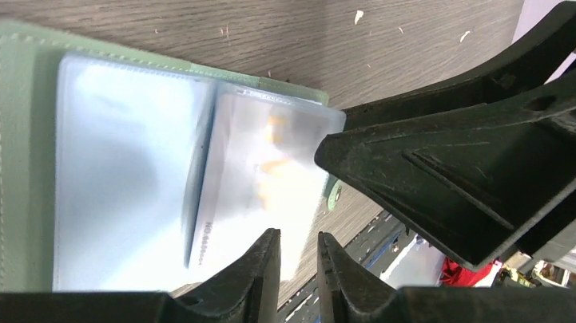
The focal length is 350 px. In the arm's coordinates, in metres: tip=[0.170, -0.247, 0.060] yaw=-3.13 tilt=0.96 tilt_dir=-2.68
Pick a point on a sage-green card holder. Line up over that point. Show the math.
Sage-green card holder: pixel (24, 48)
Going straight down, the gripper lands at: (234, 206)
Offset right in the image ~ -0.061 m
Offset up in the image ~ 0.079 m
Image right, in the arm's axes = (cos(yaw), sin(yaw)) = (cos(-3.13), sin(-3.13)) = (-1.000, -0.012)
Image up, in the arm's axes = (-sin(yaw), cos(yaw)) = (0.012, -1.000)
Move = offset right * image right + offset up * image up = -0.061 * (-1.000, -0.012) + 0.079 * (0.012, -1.000) = (0.062, -0.078) m
Goal = tip + move = (0.170, -0.247) + (0.062, -0.078) = (0.232, -0.325) m
Length of the move = sqrt(0.062**2 + (-0.078)**2) = 0.100 m
Already lined up (within 0.02 m)? 0.100 >= 0.02, so no
